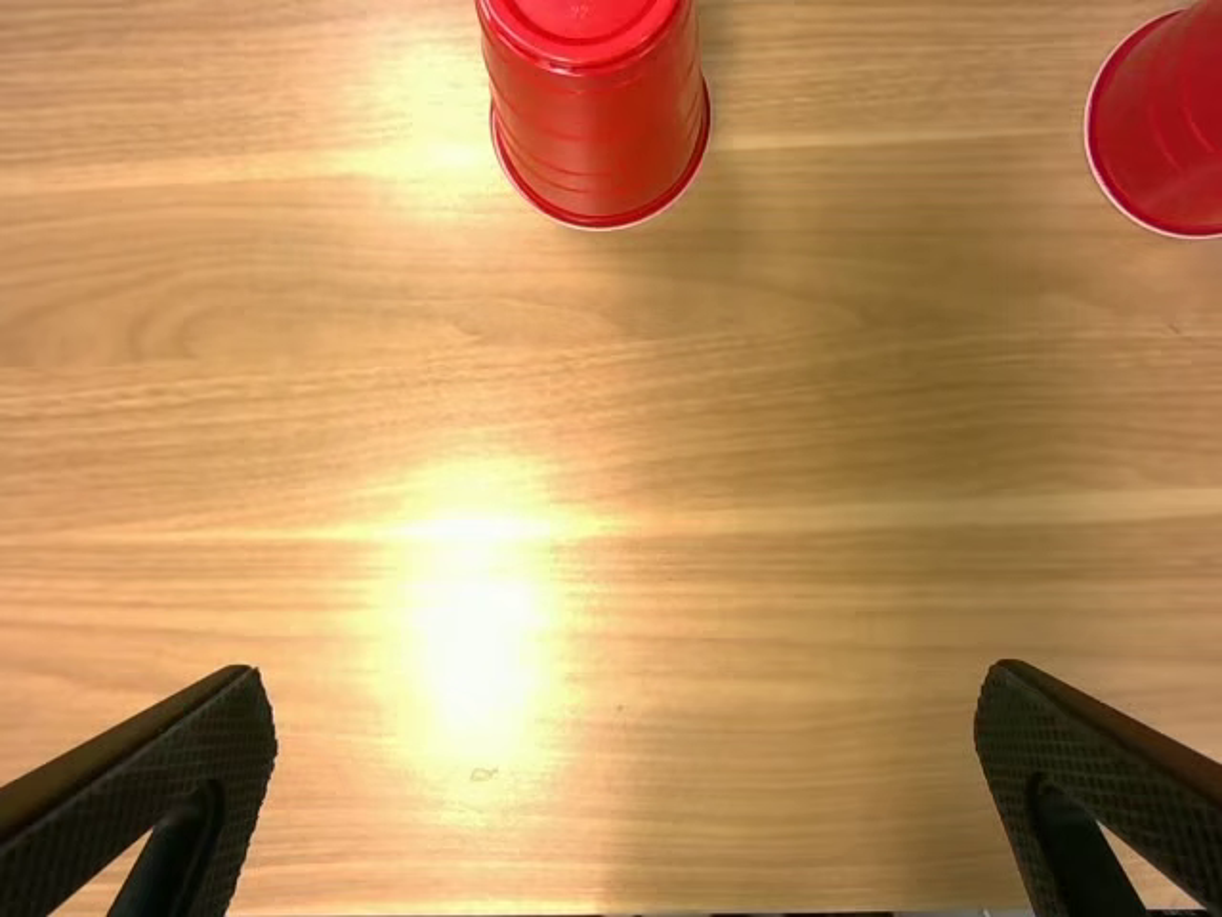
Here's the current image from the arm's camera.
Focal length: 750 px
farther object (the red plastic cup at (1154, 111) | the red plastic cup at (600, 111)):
the red plastic cup at (1154, 111)
